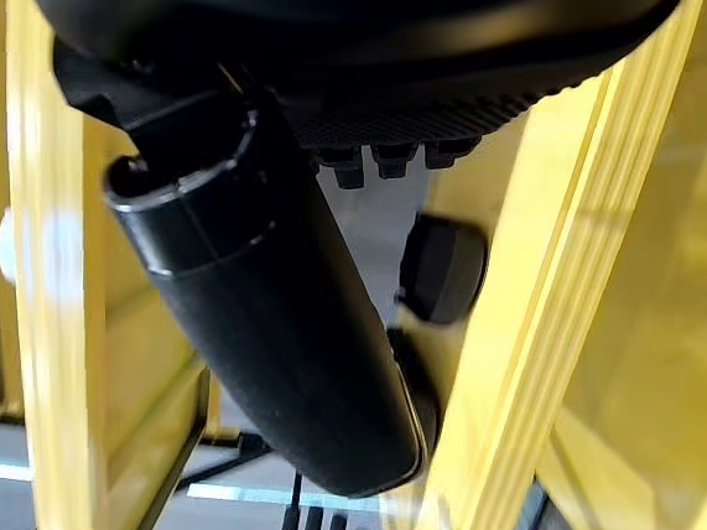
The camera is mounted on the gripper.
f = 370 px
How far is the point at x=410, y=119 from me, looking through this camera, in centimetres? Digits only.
7.4
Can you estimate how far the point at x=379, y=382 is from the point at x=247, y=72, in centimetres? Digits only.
6.2
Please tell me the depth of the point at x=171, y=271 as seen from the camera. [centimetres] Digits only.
6.0
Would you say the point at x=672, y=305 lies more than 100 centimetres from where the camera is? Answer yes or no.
No.
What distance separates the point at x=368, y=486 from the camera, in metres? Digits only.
0.089
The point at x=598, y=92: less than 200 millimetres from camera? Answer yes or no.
No.
